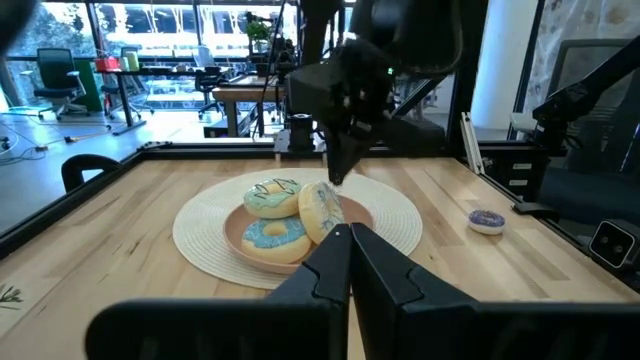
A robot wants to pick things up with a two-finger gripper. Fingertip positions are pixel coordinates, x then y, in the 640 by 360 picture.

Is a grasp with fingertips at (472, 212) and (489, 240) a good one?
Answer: Yes

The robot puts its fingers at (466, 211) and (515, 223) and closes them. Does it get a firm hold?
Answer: No

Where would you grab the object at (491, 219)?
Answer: [[460, 219], [511, 232]]

